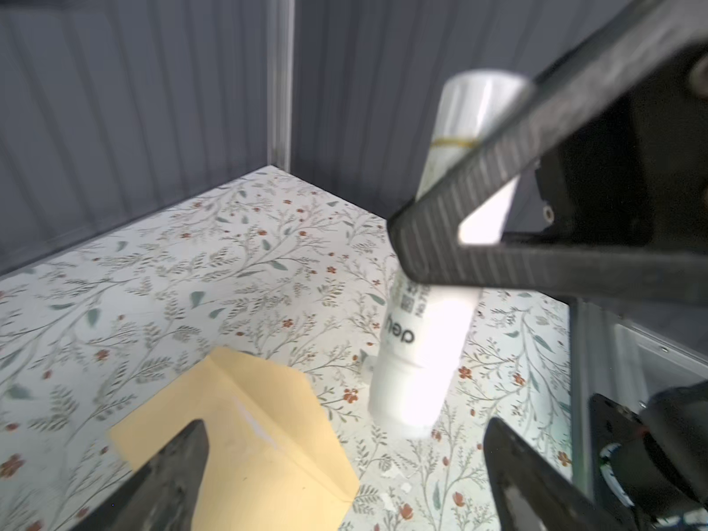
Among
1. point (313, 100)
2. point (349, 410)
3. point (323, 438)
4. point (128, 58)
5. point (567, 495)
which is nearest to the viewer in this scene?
point (567, 495)

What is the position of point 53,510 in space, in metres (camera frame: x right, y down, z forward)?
(-0.249, 0.189, 0.237)

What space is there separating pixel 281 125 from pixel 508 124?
2.448 ft

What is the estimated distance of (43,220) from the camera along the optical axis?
16.47 inches

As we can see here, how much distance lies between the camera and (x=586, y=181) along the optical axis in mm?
103

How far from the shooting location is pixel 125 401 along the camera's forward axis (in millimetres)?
304

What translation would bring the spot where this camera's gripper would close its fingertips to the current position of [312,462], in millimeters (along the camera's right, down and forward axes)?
(-38, 133, 203)

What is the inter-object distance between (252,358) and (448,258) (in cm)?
33.5

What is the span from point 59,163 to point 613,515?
2.554ft

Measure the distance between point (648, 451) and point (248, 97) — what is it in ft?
2.61

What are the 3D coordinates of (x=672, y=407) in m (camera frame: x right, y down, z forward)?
(0.283, 0.118, 0.274)

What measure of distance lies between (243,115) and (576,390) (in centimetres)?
75.3

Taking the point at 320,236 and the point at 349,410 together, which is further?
the point at 320,236

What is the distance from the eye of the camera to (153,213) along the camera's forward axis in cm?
54.3

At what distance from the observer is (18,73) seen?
34.0 cm

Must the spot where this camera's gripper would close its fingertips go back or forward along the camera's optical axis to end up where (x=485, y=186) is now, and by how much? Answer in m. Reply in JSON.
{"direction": "back", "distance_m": 0.026}

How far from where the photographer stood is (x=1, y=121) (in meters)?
0.34

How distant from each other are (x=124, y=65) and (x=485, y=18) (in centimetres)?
53.5

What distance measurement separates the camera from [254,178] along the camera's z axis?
0.68m

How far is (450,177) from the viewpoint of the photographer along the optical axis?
7.0 cm

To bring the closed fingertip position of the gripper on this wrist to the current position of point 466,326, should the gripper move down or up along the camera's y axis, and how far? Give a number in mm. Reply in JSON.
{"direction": "up", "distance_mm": 35}

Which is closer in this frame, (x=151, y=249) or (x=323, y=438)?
(x=323, y=438)

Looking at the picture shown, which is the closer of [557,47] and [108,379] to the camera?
[108,379]

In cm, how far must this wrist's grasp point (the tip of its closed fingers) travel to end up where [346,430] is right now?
26.2

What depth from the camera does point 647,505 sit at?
0.31 metres

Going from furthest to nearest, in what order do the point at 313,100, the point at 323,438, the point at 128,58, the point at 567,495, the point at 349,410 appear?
the point at 313,100
the point at 128,58
the point at 349,410
the point at 323,438
the point at 567,495

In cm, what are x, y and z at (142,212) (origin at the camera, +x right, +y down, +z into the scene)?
(-39.5, -9.2, 54.2)
